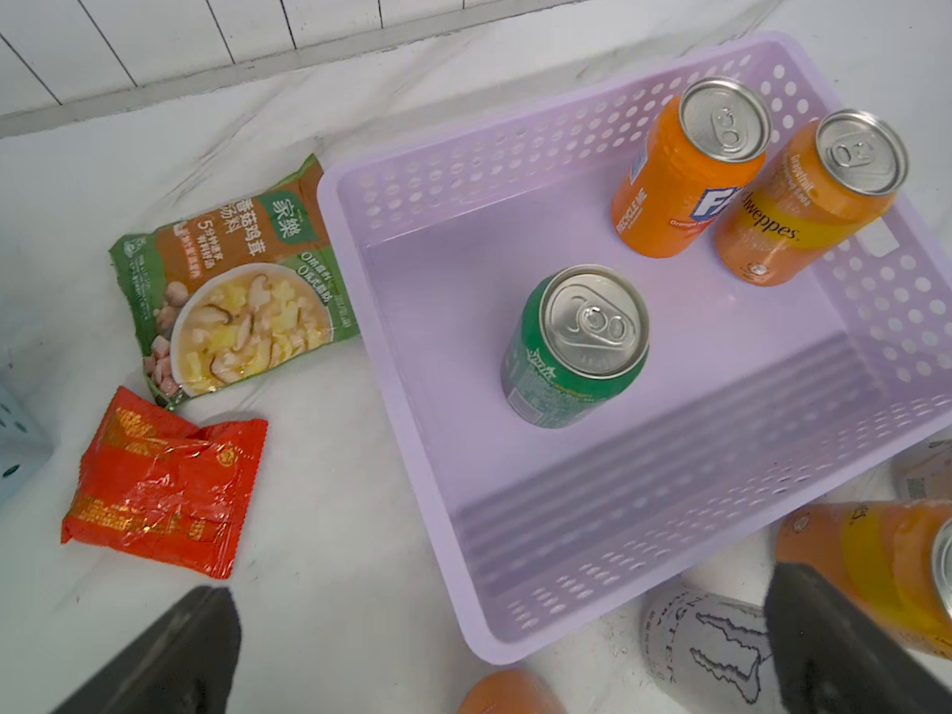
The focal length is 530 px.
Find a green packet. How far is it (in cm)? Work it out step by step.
Location: (231, 282)
Edges: (209, 212), (271, 367)
Size in the image = √((271 - 209)² + (367 - 212)²) = 167 px
Actual size ≈ 11.0 cm
Distance = focal length · actual size / size in the image = 530 · 11.0 / 167 = 34.9 cm
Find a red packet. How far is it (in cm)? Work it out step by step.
Location: (168, 475)
Edges: (81, 462), (249, 501)
Size in the image = √((249 - 81)² + (501 - 462)²) = 172 px
Actual size ≈ 9.5 cm
Distance = focal length · actual size / size in the image = 530 · 9.5 / 172 = 29.3 cm
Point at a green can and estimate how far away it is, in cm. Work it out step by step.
Location: (573, 361)
Edges: (519, 325), (638, 374)
Size in the image = √((638 - 519)² + (374 - 325)²) = 129 px
Actual size ≈ 5.8 cm
Distance = focal length · actual size / size in the image = 530 · 5.8 / 129 = 23.8 cm
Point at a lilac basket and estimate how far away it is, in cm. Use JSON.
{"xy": [795, 381], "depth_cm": 36.7}
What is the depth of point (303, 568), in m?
0.31
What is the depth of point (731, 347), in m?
0.37
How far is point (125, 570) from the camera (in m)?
0.30
